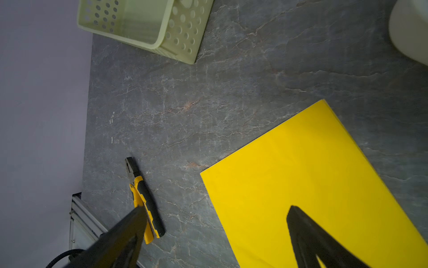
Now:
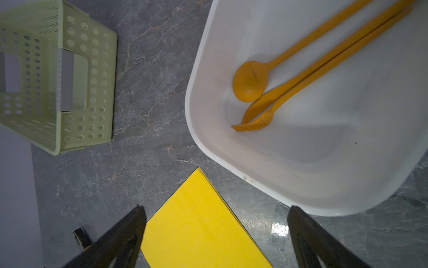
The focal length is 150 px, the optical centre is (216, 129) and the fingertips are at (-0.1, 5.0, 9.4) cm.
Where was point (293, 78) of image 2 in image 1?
out of view
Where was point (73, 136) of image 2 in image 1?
[172, 35]
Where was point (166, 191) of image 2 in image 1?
[259, 127]
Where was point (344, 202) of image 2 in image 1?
out of view
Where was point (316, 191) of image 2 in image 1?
out of view
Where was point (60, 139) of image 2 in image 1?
[165, 31]
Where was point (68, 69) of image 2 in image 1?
out of view
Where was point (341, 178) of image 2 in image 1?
out of view
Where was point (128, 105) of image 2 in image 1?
[227, 22]
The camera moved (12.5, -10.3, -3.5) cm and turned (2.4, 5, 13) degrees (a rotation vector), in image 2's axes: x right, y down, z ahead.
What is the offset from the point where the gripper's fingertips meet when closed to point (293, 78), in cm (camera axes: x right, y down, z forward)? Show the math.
Same point in image 1: out of view, so can't triangulate
Depth by eye ≈ 16.3 cm
Right of the camera ≈ 8.3 cm
Down from the camera ≈ -5.1 cm
From the fingertips = (right, down, depth) - fingertips = (8.3, -5.1, 16.3) - (-0.1, 5.0, 9.4) = (8.4, -10.1, 6.9) cm
Would closing now pinch that exact spot? no
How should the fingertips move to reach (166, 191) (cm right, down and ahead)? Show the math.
Same point in image 1: (259, 127)
Lens distortion: small
With the camera's turn undone = (259, 127) rotated by (-2.4, -5, -13) degrees = (244, 125)
Parallax in x = 244 - 166 = 78 px
Pixels from centre = 244 - 216 = 28 px
Depth = (focal length × move right - pixels from centre × move ahead) / parallax = (150 × 12.5 - 28 × (-3.5)) / 78 = (1875 - (-98)) / 78 = 1973 / 78 = 25.3 cm
Right of the camera ≈ -8.5 cm
Down from the camera ≈ 10.0 cm
From the fingertips = (right, down, depth) - fingertips = (-8.5, 10.0, 25.3) - (-0.1, 5.0, 9.4) = (-8.4, 5.0, 15.9) cm
Would closing now pinch that exact spot? no
